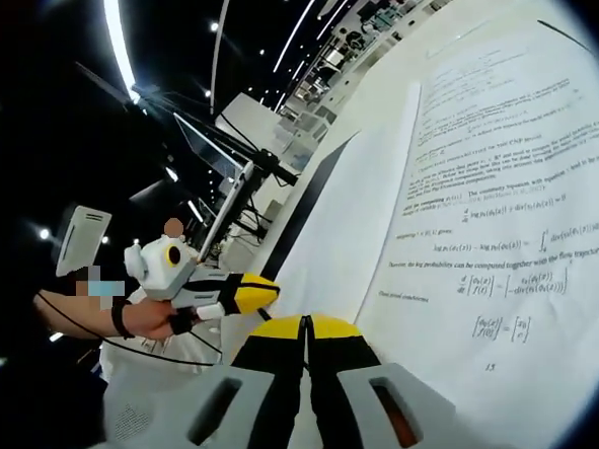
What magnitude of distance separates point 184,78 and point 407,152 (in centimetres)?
389.7

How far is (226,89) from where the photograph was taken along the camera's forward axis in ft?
12.338

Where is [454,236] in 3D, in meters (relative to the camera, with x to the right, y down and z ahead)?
(0.069, 0.006, 0.077)

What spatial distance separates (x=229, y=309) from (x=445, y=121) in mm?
280

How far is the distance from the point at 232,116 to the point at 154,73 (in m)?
2.270

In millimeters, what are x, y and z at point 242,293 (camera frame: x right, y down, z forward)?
(-66, 80, 233)

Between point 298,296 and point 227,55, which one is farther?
point 227,55

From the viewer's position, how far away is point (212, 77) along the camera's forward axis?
9.665 feet

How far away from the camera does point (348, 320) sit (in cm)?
11.4

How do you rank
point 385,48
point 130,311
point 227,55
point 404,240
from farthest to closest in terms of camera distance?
point 227,55, point 385,48, point 130,311, point 404,240

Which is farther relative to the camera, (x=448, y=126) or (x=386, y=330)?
(x=448, y=126)

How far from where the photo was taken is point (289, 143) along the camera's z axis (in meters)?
3.925

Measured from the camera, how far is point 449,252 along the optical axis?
3.00 inches

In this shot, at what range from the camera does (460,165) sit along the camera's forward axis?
91mm

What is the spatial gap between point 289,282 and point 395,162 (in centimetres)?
16.5

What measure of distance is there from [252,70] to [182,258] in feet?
17.060

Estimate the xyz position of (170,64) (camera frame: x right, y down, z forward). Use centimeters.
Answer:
(-191.4, -236.1, 205.2)

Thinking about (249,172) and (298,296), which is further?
(249,172)

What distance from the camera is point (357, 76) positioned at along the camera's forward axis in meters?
2.031

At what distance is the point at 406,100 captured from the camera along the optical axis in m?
0.208

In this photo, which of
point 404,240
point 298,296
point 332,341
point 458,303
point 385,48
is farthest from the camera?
point 385,48

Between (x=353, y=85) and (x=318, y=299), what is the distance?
8.609 feet

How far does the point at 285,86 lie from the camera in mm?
4685
